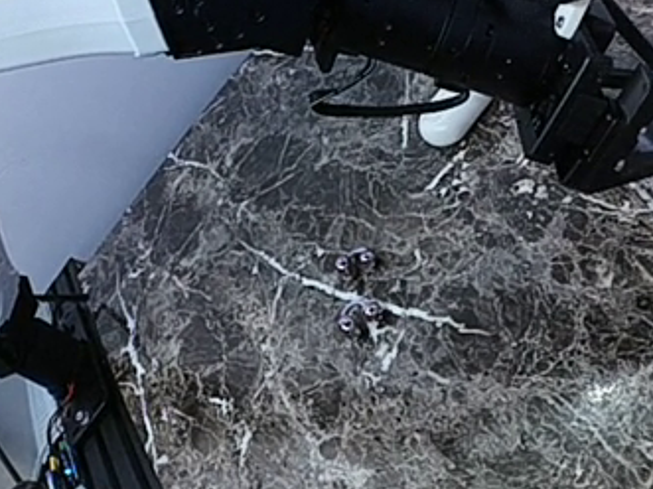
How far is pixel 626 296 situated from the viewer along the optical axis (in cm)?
32.3

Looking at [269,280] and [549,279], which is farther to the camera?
[269,280]

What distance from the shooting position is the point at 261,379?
47.8 cm

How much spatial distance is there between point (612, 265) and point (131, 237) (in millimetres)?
553

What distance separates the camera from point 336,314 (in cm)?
46.4

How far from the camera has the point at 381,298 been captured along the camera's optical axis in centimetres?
44.2

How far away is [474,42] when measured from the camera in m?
0.288

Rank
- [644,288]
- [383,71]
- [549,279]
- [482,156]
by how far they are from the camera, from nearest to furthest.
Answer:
[644,288] → [549,279] → [482,156] → [383,71]

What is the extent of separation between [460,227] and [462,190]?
1.17 inches

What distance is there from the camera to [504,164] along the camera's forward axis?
0.428m

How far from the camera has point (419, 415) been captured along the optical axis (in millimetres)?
375

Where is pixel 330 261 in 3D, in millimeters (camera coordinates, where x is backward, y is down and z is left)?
(-498, 12, -3)

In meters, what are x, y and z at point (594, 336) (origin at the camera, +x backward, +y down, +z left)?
(-0.325, 0.049, -0.136)

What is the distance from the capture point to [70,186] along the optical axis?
2.597 feet

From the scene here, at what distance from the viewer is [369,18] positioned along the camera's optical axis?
0.283 m

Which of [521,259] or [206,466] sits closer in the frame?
[521,259]

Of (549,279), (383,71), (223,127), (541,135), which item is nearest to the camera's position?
(541,135)

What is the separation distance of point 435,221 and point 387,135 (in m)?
0.114

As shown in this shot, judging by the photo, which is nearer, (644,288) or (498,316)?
(644,288)

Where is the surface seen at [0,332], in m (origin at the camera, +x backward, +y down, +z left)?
(-0.552, 0.082, 0.289)

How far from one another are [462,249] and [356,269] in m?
0.086

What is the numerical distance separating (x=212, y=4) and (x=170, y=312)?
387 mm

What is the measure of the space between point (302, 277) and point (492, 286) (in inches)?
6.55
